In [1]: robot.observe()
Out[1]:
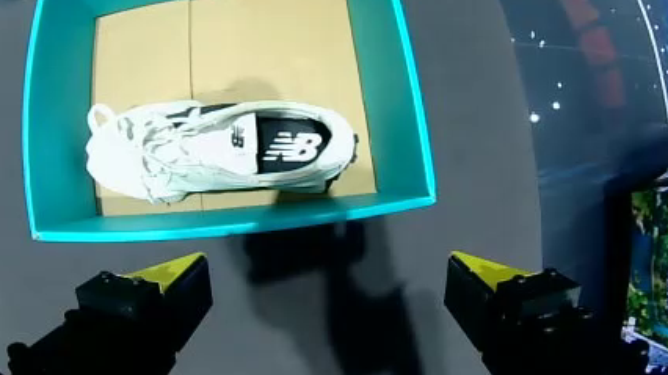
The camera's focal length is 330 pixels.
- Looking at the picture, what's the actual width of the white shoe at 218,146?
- approximately 0.077 m
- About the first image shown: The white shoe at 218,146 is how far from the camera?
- approximately 0.282 m
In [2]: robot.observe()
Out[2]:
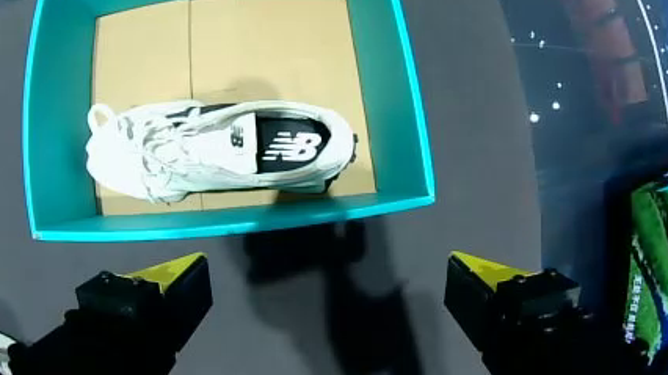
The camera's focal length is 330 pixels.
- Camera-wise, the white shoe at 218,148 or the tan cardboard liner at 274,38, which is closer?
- the white shoe
